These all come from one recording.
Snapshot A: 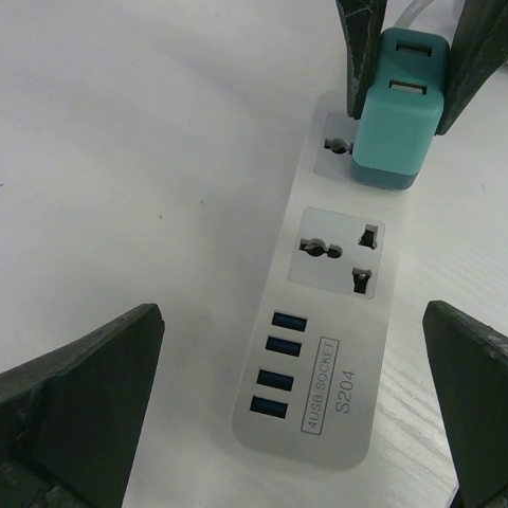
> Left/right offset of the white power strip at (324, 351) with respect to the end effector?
right 1.1 cm
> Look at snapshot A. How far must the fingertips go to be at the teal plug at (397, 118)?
7.3 cm
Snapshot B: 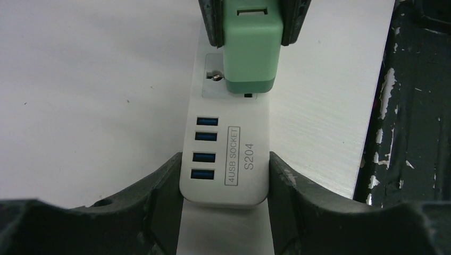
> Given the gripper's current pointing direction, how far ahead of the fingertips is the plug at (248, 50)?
0.8 cm
